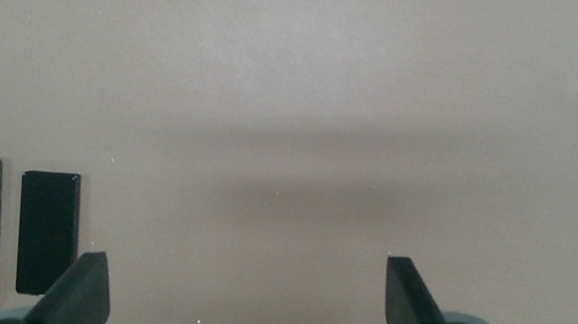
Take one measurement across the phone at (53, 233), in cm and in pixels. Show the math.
Real size: about 7.7 cm
Edge pixels: (19, 232), (78, 235)
Size in pixels = sqrt((78 - 19)^2 + (235 - 232)^2) = 59 px
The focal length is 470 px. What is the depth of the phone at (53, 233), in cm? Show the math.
Distance = focal length * real size / size in pixels = 470 * 7.7 / 59 = 61.3 cm
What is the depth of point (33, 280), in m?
0.602
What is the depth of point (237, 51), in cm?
58.7
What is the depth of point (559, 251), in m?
0.587
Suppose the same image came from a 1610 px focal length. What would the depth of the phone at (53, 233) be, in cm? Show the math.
Distance = focal length * real size / size in pixels = 1610 * 7.7 / 59 = 210.1 cm
